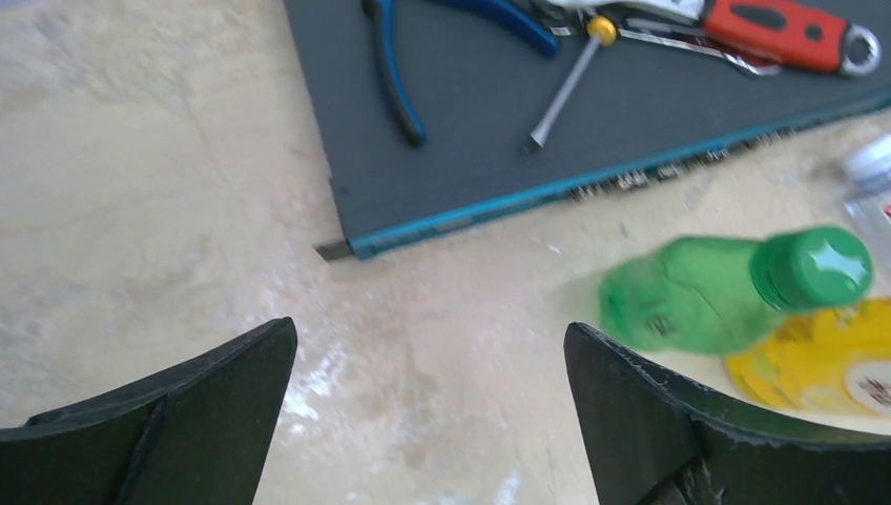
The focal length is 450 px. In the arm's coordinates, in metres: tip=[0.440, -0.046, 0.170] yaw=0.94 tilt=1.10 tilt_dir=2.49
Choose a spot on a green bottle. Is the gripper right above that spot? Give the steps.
Green bottle: pixel (700, 297)
Spot straight below the gripper: (432, 353)
Gap right in the picture ≈ 0.120 m
Gap up in the picture ≈ 0.020 m
Picture right, in the arm's axes = (cos(yaw), sin(yaw)) = (cos(0.94), sin(0.94)) = (0.590, 0.808)
Picture up, in the arm's axes = (-sin(yaw), cos(yaw)) = (-0.808, 0.590)
Move = gap right × picture right + gap up × picture up = 0.120 × (0.590, 0.808) + 0.020 × (-0.808, 0.590) = (0.055, 0.109) m
Goal = tip + move = (0.440, -0.046) + (0.055, 0.109) = (0.495, 0.063) m
Distance to move = √(0.055² + 0.109²) = 0.122 m
Lined up (within 0.02 m)? 0.122 ≥ 0.02, so no
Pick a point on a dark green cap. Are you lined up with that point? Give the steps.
Dark green cap: pixel (811, 263)
Spot straight below the gripper: (432, 353)
Gap right in the picture ≈ 0.132 m
Gap up in the picture ≈ 0.023 m
Picture right, in the arm's axes = (cos(yaw), sin(yaw)) = (cos(0.94), sin(0.94)) = (0.590, 0.808)
Picture up, in the arm's axes = (-sin(yaw), cos(yaw)) = (-0.808, 0.590)
Move = gap right × picture right + gap up × picture up = 0.132 × (0.590, 0.808) + 0.023 × (-0.808, 0.590) = (0.059, 0.120) m
Goal = tip + move = (0.440, -0.046) + (0.059, 0.120) = (0.499, 0.074) m
Distance to move = √(0.059² + 0.120²) = 0.134 m
Lined up (within 0.02 m)? 0.134 ≥ 0.02, so no
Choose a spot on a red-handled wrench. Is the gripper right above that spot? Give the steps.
Red-handled wrench: pixel (787, 32)
Spot straight below the gripper: (432, 353)
Gap right in the picture ≈ 0.228 m
Gap up in the picture ≈ 0.201 m
Picture right, in the arm's axes = (cos(yaw), sin(yaw)) = (cos(0.94), sin(0.94)) = (0.590, 0.808)
Picture up, in the arm's axes = (-sin(yaw), cos(yaw)) = (-0.808, 0.590)
Move = gap right × picture right + gap up × picture up = 0.228 × (0.590, 0.808) + 0.201 × (-0.808, 0.590) = (-0.028, 0.303) m
Goal = tip + move = (0.440, -0.046) + (-0.028, 0.303) = (0.412, 0.257) m
Distance to move = √((-0.028)² + 0.303²) = 0.304 m
Lined up (within 0.02 m)? 0.304 ≥ 0.02, so no
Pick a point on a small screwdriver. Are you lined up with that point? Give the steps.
Small screwdriver: pixel (601, 31)
Spot straight below the gripper: (432, 353)
Gap right in the picture ≈ 0.105 m
Gap up in the picture ≈ 0.198 m
Picture right, in the arm's axes = (cos(yaw), sin(yaw)) = (cos(0.94), sin(0.94)) = (0.590, 0.808)
Picture up, in the arm's axes = (-sin(yaw), cos(yaw)) = (-0.808, 0.590)
Move = gap right × picture right + gap up × picture up = 0.105 × (0.590, 0.808) + 0.198 × (-0.808, 0.590) = (-0.098, 0.202) m
Goal = tip + move = (0.440, -0.046) + (-0.098, 0.202) = (0.342, 0.156) m
Distance to move = √((-0.098)² + 0.202²) = 0.225 m
Lined up (within 0.02 m)? 0.225 ≥ 0.02, so no
